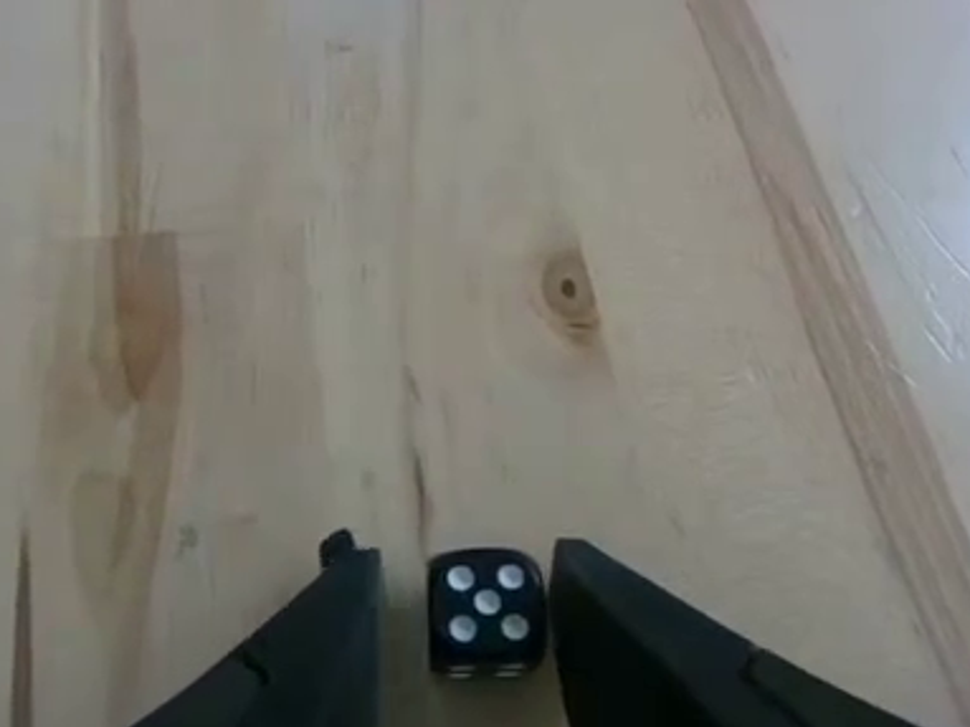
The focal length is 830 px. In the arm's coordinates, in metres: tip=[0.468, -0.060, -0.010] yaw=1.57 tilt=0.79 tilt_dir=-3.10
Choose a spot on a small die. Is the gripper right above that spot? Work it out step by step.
Small die: at (487, 609)
Going straight down, the gripper lands at: (487, 591)
Error right in the picture ≈ 0.000 m
Error up in the picture ≈ -0.003 m
Picture right, in the arm's axes = (cos(yaw), sin(yaw)) = (cos(1.57), sin(1.57)) = (0.001, 1.000)
Picture up, in the arm's axes = (-sin(yaw), cos(yaw)) = (-1.000, 0.001)
Move = error right × picture right + error up × picture up = 0.000 × (0.001, 1.000) + (-0.003) × (-1.000, 0.001) = (0.003, 0.000) m
New position = tip + move = (0.468, -0.060) + (0.003, 0.000) = (0.471, -0.060) m
Distance to move = √(0.003² + 0.000²) = 0.003 m
Lined up (within 0.02 m)? 0.003 < 0.02, so yes
